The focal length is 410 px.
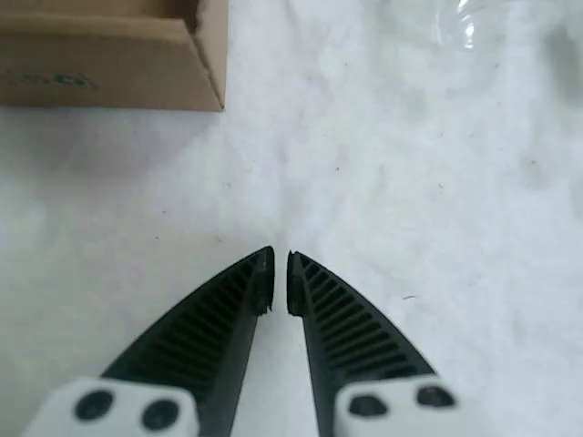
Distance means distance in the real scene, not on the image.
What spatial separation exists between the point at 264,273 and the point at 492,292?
0.294ft

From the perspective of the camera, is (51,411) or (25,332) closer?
(51,411)

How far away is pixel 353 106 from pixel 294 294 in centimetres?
7.7

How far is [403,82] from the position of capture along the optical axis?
15.8 cm

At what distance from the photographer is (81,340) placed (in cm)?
14.4

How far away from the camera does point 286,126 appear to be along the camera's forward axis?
0.154 metres

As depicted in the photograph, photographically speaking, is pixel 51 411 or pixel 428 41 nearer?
pixel 51 411

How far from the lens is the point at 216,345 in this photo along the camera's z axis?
9.3 centimetres

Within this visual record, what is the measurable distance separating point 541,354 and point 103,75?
0.176 m

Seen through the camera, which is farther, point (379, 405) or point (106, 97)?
point (106, 97)

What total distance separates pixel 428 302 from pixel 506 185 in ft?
0.178

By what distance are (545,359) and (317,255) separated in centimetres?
9.5

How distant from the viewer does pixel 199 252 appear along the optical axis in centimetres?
14.9

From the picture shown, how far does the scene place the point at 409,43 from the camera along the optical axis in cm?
15.8

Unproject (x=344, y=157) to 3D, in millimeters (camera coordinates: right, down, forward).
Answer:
(17, -23, 155)

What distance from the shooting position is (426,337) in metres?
0.152

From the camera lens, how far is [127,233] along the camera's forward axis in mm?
147

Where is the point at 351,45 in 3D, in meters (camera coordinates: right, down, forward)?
(0.020, -0.066, 0.158)

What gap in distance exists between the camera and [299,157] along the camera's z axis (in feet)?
0.504

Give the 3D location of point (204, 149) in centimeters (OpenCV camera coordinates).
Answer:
(-3.5, -2.5, 15.1)

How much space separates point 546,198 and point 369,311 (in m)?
0.099
